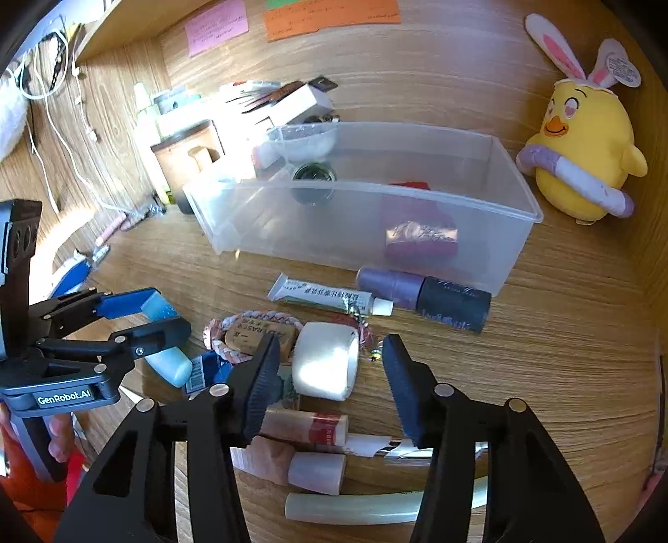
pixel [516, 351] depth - 128 millimeters.
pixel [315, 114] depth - 318 millimeters.
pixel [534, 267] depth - 168 millimeters.
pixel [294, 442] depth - 99 millimeters.
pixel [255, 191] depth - 164 millimeters.
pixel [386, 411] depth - 122 millimeters.
